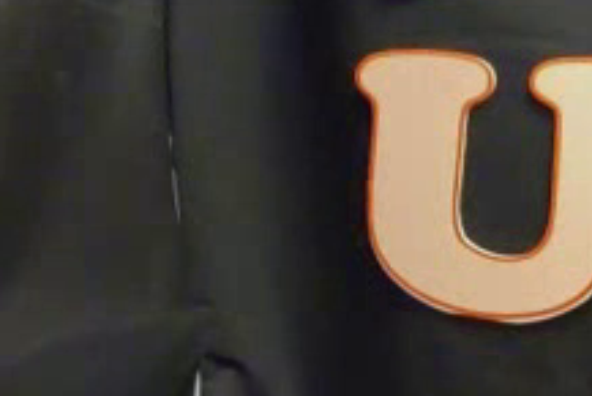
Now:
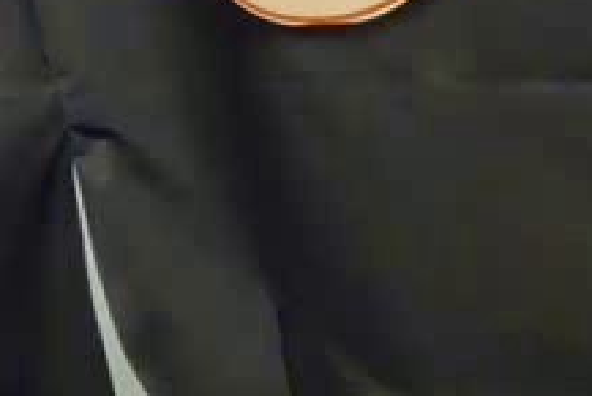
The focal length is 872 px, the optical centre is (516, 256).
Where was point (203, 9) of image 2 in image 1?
[343, 265]
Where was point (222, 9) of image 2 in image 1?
[375, 280]
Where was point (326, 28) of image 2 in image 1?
[478, 321]
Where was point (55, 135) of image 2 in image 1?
[190, 360]
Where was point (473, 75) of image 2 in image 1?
out of view
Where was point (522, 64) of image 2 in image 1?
out of view
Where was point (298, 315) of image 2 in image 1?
out of view
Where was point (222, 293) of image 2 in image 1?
out of view
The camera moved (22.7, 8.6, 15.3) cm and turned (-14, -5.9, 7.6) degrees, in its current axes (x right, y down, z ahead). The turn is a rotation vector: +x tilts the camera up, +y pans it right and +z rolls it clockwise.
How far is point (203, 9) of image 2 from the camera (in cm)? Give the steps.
In image 1: (343, 265)
Lens distortion: too large to triangulate
Depth ≈ 84.3 cm
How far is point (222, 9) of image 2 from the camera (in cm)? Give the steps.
In image 1: (375, 280)
Lens distortion: too large to triangulate
Depth ≈ 82.9 cm
